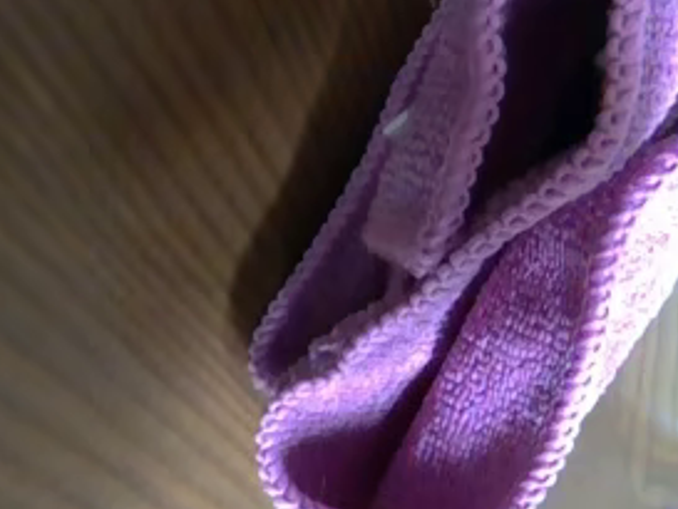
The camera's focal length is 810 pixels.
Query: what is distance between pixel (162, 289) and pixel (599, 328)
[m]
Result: 0.066
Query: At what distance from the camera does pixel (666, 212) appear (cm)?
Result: 11.7
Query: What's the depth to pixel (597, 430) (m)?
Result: 0.389
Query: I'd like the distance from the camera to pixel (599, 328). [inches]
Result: 4.7
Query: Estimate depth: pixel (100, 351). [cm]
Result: 12.4
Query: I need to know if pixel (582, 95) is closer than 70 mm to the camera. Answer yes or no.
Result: No
